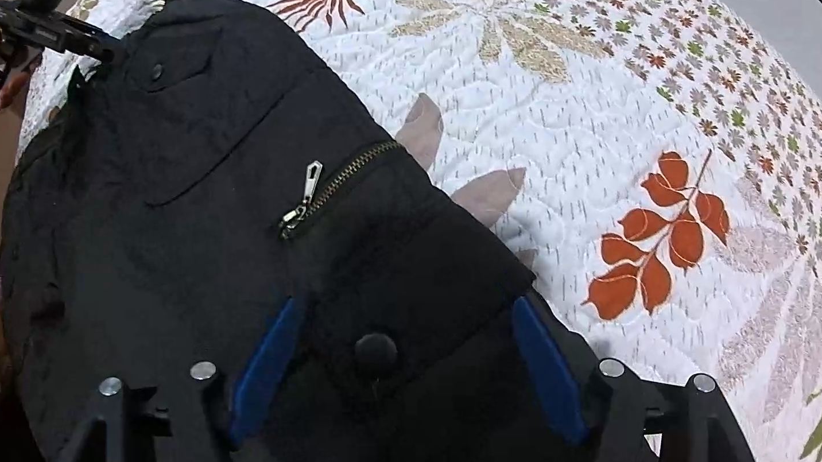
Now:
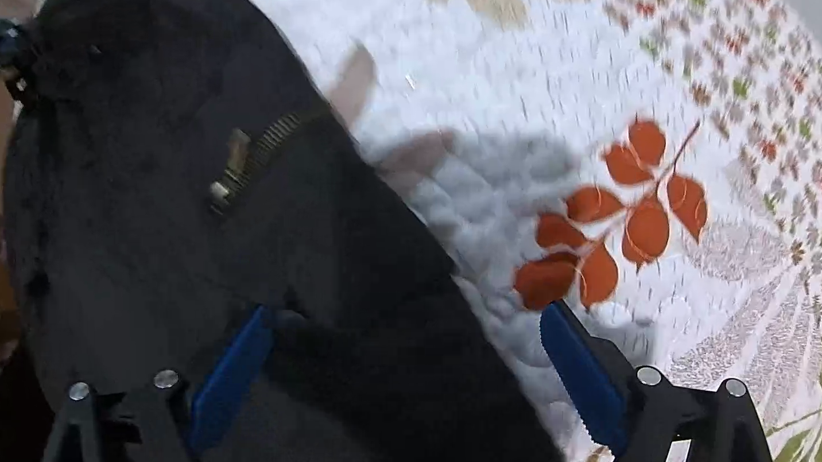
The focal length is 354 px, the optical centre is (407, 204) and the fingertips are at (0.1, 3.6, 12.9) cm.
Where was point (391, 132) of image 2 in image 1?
[463, 174]
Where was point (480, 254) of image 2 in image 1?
[557, 274]
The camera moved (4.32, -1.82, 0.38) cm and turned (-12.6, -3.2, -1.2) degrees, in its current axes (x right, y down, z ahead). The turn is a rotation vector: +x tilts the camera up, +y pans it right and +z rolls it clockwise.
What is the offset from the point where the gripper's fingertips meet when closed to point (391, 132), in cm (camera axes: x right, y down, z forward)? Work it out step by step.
In image 1: (463, 174)
Lens distortion: small
With the camera's turn undone = (463, 174) rotated by (12.6, 3.2, 1.2) degrees = (488, 93)
Shift in x = 488 - 391 = 97 px
Pixels from centre = 488 - 407 = 81 px
Depth = (focal length × move right - pixels from centre × move ahead) / shift = (354 × 4.32 - 81 × 0.38) / 97 = (1529.28 - 30.78) / 97 = 1498.5 / 97 = 15.4 cm
Right of the camera = (x - centre x) × depth / focal length = (391 - 407) × 15.4 / 354 = -0.7 cm
Down from the camera = (y - centre y) × depth / focal length = (132 - 204) × 15.4 / 354 = -3.1 cm
From the fingertips = (right, down, depth) - fingertips = (-0.7, -3.1, 15.4) - (0.1, 3.6, 12.9) = (-0.8, -6.7, 2.5) cm
Between the fingers? no
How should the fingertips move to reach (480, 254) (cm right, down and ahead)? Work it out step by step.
In image 1: (557, 274)
Lens distortion: too large to triangulate
Depth by eye ≈ 13.5 cm
Right of the camera = (x - centre x) × depth / focal length = (480 - 407) × 13.5 / 354 = 2.8 cm
Down from the camera = (y - centre y) × depth / focal length = (254 - 204) × 13.5 / 354 = 1.9 cm
From the fingertips = (right, down, depth) - fingertips = (2.8, 1.9, 13.5) - (0.1, 3.6, 12.9) = (2.7, -1.7, 0.6) cm
Between the fingers? maybe
